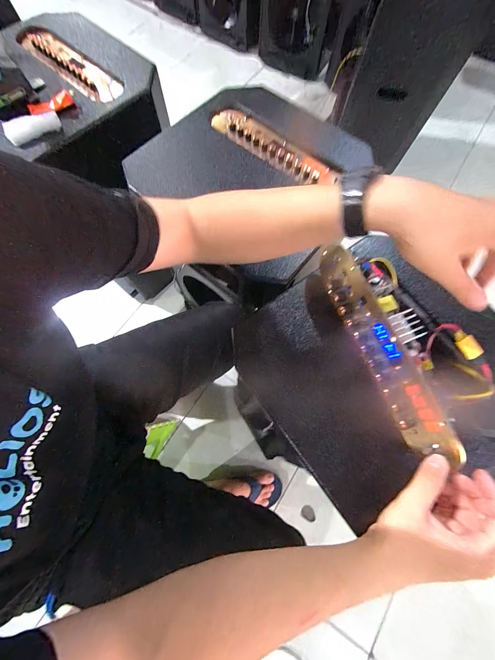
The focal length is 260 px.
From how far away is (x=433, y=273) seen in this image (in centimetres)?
24.3

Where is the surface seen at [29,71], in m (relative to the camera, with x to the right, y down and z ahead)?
(-0.415, -0.491, 0.489)

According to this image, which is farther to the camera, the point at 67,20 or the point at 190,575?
the point at 67,20

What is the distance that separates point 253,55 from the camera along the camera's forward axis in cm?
133.4

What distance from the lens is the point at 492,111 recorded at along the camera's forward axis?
1403mm

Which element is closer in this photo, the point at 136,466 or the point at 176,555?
the point at 176,555

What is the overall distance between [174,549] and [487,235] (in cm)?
50.2

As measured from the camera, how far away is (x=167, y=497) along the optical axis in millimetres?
412

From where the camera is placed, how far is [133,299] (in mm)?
977

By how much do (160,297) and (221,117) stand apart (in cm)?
63.3

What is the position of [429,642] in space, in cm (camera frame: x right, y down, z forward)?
(53.1, 91.3, 75.1)

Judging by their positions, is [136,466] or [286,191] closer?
[286,191]

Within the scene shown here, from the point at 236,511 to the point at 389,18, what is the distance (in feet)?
5.250

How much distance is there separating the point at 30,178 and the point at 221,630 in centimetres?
43.6

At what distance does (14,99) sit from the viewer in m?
0.460

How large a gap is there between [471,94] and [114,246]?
219.1 centimetres

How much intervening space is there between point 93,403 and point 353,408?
0.565 metres

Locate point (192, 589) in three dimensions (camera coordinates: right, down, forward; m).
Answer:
(-0.056, 0.263, 0.261)

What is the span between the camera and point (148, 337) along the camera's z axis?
54.0 centimetres

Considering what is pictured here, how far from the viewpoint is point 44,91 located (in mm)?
484

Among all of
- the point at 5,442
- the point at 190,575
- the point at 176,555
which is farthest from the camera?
the point at 176,555

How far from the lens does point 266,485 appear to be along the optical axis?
775 millimetres

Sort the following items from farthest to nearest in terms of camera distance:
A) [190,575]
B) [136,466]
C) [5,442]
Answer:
[136,466] → [190,575] → [5,442]
